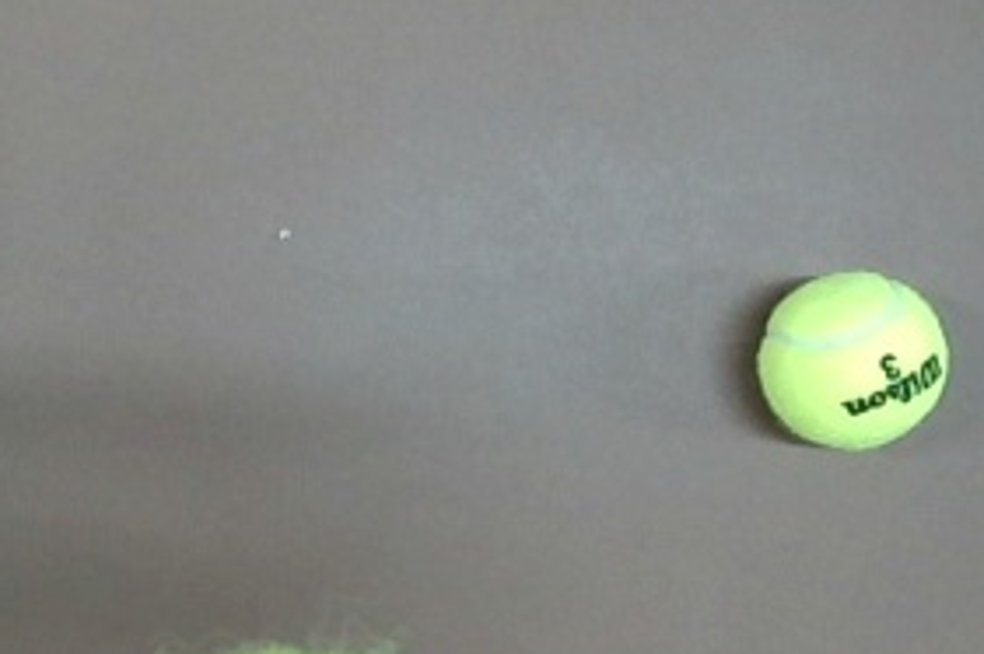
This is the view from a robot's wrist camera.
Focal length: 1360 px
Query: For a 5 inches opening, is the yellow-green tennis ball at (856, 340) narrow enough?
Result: Yes.
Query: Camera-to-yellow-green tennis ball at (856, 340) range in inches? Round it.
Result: 20 inches.
